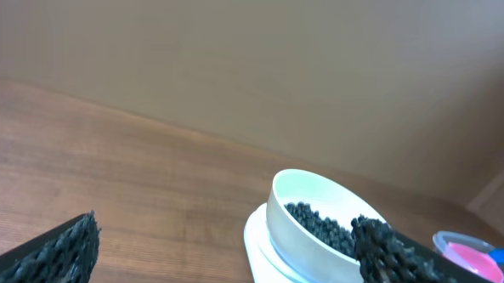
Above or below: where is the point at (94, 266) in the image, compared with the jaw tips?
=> The point at (94, 266) appears below the jaw tips in the image.
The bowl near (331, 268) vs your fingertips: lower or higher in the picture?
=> In the picture, the bowl near (331, 268) appears lower than the fingertips.
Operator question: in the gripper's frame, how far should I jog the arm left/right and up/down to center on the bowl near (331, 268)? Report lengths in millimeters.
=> It's 98 mm right and 169 mm down in the gripper's frame.
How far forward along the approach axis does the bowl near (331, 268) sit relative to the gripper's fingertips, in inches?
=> The bowl near (331, 268): 4.5 in.
